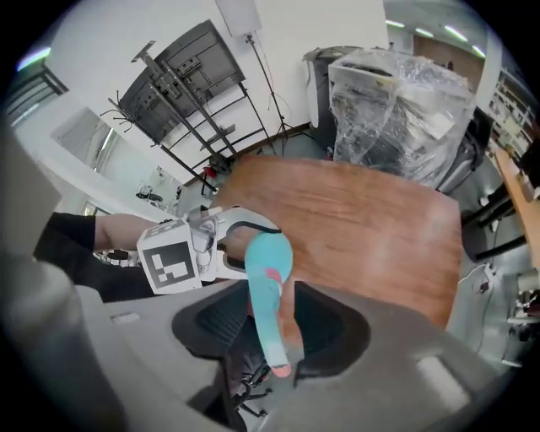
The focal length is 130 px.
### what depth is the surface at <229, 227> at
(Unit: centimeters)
17.7

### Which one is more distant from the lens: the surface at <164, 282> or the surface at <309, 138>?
surface at <309, 138>

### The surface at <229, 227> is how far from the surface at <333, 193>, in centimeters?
34.0

